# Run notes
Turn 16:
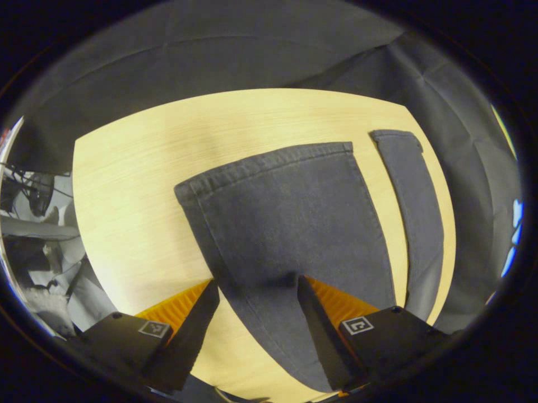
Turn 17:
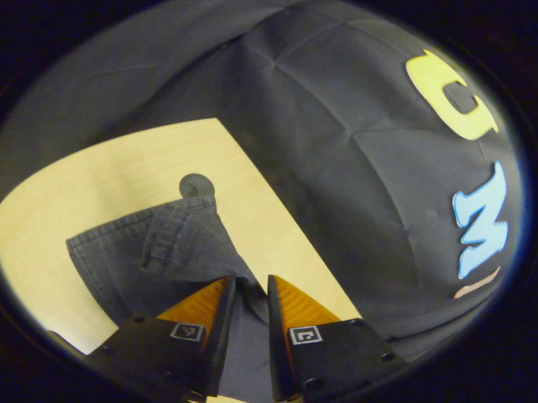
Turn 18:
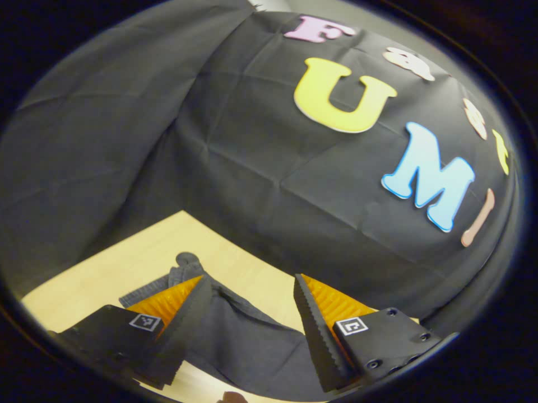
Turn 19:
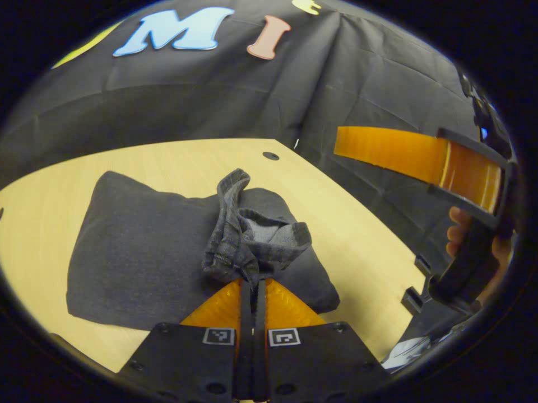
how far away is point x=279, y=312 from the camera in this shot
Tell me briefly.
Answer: 9.2 centimetres.
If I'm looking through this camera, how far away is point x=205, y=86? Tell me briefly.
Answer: Close to 50.9 centimetres.
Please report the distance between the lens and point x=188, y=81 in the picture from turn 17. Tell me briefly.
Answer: Maybe 61.3 centimetres.
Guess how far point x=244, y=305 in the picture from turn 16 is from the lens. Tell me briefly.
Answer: Roughly 16.0 centimetres from the viewpoint.
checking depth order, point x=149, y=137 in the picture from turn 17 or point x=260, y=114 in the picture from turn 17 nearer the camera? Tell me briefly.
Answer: Point x=149, y=137 in the picture from turn 17 is nearer the lens.
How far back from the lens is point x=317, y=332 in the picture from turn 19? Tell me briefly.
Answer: Approximately 6.3 centimetres.
